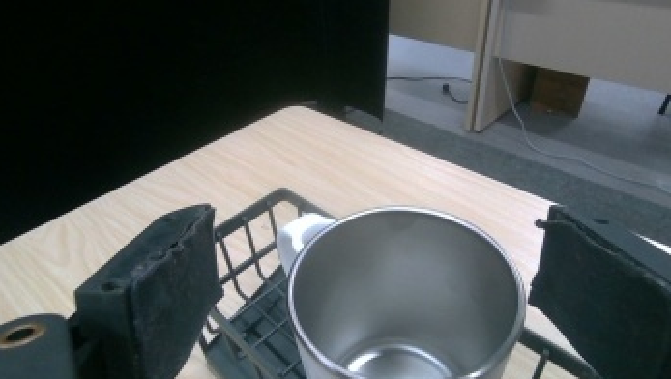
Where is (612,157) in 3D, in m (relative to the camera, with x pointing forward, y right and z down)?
(1.602, 1.063, -0.122)

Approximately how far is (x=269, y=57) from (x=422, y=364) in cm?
113.1

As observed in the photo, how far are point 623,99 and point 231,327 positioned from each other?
2306 mm

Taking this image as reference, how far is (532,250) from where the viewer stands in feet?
1.197

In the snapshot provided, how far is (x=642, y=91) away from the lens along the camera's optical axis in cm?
202.5

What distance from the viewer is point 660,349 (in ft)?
0.214

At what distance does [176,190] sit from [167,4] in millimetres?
634

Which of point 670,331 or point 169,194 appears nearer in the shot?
point 670,331

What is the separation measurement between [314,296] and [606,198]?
1.544 m

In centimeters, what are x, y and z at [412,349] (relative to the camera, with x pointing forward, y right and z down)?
(22.5, 4.2, 8.6)

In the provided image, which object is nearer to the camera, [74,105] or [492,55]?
[74,105]

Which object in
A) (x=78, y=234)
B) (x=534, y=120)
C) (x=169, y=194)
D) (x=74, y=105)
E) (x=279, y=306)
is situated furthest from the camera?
(x=534, y=120)

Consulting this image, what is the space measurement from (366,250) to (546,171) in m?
1.558

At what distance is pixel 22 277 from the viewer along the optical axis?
37.9 centimetres

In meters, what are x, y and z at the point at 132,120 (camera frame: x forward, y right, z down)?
(0.954, -0.461, -0.155)

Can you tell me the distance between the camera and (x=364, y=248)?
194 mm

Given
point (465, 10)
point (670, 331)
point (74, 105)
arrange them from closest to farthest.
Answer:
1. point (670, 331)
2. point (74, 105)
3. point (465, 10)

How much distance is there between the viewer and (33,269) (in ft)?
1.265

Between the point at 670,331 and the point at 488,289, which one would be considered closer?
the point at 670,331

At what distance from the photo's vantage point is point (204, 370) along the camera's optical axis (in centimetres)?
29.3

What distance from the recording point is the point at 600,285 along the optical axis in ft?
0.257

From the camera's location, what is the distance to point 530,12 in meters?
1.455
